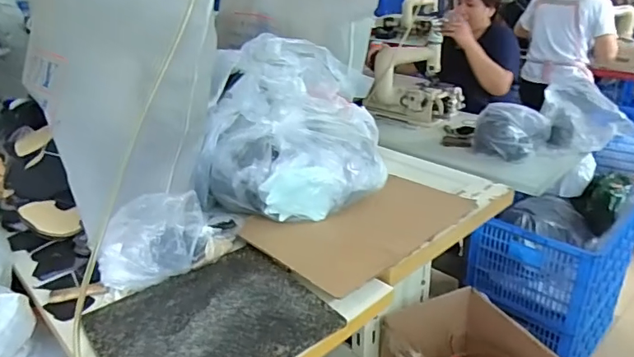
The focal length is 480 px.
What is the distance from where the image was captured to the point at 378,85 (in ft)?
5.965

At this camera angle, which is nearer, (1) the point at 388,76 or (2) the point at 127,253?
(2) the point at 127,253

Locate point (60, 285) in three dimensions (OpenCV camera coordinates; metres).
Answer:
(-0.539, 0.226, 1.013)

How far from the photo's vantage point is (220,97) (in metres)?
1.190

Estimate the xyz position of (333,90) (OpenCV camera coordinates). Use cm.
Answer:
(4.5, -23.4, 128.8)

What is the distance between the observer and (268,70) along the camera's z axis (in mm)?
1248

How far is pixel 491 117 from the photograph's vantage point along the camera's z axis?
1.542 metres

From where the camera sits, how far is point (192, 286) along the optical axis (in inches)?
37.58

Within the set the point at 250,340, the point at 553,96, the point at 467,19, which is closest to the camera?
the point at 250,340

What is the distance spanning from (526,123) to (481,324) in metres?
0.640

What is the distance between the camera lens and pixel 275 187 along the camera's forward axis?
1074 mm

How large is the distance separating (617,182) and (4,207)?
5.792 ft

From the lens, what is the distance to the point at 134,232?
0.941 m

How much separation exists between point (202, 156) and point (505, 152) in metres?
0.935

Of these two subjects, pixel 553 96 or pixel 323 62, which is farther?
pixel 553 96

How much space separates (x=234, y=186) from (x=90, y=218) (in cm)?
31.1

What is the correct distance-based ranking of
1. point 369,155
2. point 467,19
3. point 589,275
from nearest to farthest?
point 369,155 < point 589,275 < point 467,19

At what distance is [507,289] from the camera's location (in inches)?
60.21

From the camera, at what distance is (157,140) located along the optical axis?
0.923 m

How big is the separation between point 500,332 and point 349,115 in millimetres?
699

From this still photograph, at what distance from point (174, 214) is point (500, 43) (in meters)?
1.626

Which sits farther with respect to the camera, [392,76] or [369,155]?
[392,76]

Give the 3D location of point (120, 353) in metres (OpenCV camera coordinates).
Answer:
(-0.330, 0.294, 0.811)
